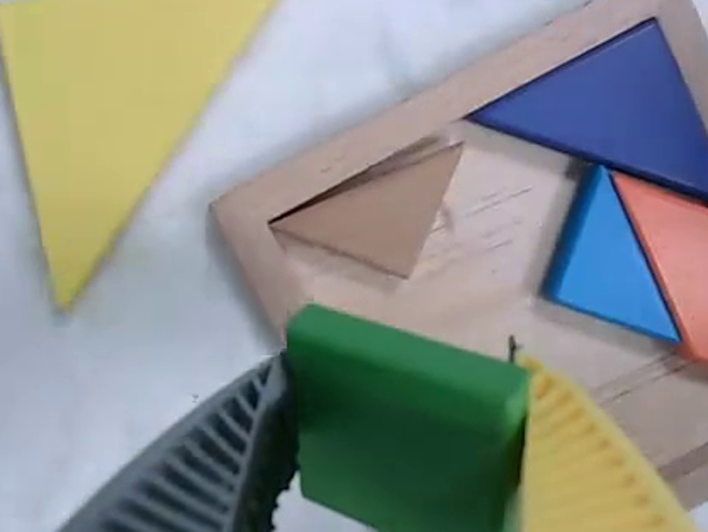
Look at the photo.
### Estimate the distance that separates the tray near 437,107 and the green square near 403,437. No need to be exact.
0.09 m

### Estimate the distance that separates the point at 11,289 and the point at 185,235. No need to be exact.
0.04 m

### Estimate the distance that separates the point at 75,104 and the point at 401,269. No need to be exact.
0.08 m

